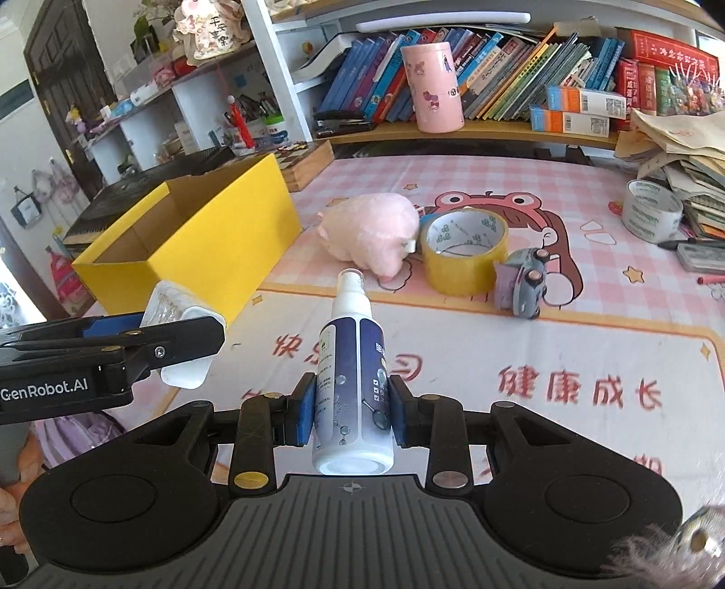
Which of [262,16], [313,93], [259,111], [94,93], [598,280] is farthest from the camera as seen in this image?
[94,93]

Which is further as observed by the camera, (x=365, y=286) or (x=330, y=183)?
(x=330, y=183)

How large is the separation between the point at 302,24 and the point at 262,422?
2.571 ft

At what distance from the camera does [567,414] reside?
0.186 meters

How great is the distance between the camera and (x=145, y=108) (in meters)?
0.928

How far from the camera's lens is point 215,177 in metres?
0.429

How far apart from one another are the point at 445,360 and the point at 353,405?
15.4 centimetres

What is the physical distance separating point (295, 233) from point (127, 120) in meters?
1.058

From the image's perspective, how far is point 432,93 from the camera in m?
0.467

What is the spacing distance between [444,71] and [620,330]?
0.458 meters

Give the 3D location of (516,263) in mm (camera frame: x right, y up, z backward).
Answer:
(135, 30, -250)

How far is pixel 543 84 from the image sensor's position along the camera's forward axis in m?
0.426

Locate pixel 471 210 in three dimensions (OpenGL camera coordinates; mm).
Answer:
(122, 91, -316)

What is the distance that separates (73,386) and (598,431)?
10.89 inches

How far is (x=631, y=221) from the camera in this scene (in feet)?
0.925

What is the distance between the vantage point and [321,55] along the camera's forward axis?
20.69 inches

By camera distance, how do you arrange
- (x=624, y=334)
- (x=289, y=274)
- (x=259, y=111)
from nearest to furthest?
(x=624, y=334) < (x=289, y=274) < (x=259, y=111)

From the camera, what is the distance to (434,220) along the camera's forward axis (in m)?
0.316

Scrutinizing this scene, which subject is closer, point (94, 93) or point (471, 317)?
point (471, 317)

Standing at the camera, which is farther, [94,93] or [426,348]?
[94,93]

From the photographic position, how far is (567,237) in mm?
310

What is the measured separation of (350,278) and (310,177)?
0.458 metres

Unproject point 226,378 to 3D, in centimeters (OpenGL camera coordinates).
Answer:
(-11.3, -7.2, -29.0)
